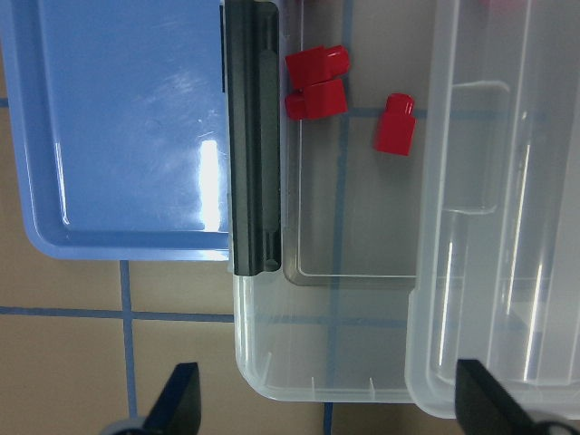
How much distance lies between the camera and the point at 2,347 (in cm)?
50.5

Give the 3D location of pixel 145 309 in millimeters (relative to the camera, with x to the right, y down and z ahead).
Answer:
(-171, 105, 488)

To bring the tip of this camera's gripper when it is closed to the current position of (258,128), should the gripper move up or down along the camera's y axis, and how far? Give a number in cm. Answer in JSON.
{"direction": "up", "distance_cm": 11.6}

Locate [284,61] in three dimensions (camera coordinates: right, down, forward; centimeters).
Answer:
(-0.8, -15.0, 39.9)

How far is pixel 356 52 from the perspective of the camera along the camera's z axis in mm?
419

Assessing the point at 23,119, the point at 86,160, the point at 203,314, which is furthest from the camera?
the point at 203,314

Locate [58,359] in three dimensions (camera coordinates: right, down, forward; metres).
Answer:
(-0.283, 0.169, 0.507)

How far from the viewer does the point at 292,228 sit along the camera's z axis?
0.46m

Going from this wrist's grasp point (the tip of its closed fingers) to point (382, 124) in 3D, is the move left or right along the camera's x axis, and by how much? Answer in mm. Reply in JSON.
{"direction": "right", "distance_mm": 73}

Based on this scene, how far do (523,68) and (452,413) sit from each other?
335mm

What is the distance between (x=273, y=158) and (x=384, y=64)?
21.2 centimetres

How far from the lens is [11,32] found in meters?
0.40

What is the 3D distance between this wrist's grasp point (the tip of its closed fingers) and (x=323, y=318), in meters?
0.33

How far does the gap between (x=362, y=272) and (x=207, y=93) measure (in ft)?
0.83

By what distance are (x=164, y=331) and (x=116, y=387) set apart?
101 millimetres

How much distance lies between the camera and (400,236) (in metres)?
0.46

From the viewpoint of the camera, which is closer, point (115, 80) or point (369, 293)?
point (115, 80)

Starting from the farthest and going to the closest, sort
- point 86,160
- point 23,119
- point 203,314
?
point 203,314 → point 86,160 → point 23,119

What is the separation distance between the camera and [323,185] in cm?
44.9

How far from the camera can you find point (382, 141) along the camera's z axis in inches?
15.79

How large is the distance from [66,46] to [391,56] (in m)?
0.33

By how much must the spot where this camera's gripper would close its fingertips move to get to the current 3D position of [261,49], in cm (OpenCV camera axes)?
(-3.2, -16.3, 10.0)

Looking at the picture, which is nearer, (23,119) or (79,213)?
(23,119)

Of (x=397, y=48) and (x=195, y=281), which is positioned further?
(x=195, y=281)

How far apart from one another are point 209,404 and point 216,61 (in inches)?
15.69

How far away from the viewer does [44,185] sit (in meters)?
0.44

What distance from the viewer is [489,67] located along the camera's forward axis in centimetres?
42.0
